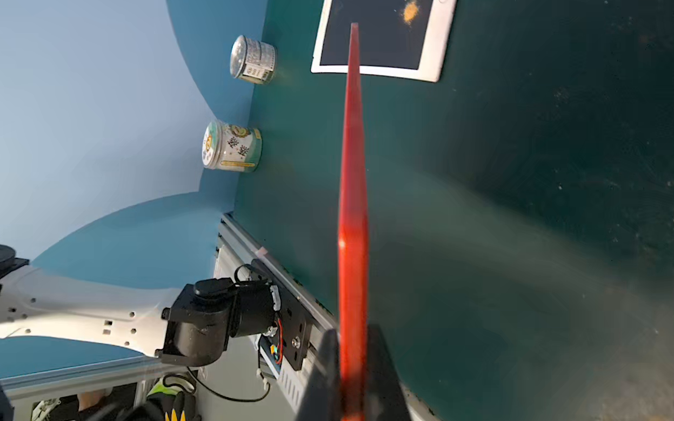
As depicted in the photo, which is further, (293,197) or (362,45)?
(293,197)

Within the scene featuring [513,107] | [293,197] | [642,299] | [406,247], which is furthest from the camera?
[293,197]

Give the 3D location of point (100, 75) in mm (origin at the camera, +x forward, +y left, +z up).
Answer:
(630, 421, 227)

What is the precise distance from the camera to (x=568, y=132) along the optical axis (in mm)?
241

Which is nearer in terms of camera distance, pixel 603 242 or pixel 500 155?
pixel 603 242

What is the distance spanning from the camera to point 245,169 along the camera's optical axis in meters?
0.678

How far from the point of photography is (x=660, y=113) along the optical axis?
20.0cm

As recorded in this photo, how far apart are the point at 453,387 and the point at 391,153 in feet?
0.665

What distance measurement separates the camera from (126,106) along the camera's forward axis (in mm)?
664

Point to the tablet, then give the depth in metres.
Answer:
(393, 1), 0.387 metres

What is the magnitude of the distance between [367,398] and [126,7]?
762 millimetres

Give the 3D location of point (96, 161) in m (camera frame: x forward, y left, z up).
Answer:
(0.669, 0.439, 0.088)

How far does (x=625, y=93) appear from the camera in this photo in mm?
214

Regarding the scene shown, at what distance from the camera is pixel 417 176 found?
0.353 m

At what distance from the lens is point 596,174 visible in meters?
0.228

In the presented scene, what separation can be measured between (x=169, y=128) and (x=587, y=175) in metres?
0.700

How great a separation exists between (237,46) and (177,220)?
0.354 meters

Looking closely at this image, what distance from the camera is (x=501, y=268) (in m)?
0.281
